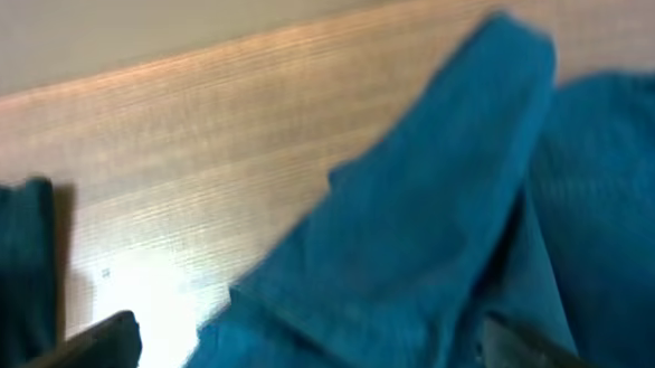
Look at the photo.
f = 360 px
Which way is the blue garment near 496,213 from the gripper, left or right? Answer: right
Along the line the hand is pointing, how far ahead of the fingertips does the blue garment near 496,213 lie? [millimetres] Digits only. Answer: 108
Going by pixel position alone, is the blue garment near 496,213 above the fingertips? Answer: yes
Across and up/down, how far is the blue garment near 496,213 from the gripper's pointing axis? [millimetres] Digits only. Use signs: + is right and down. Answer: (104, 23)
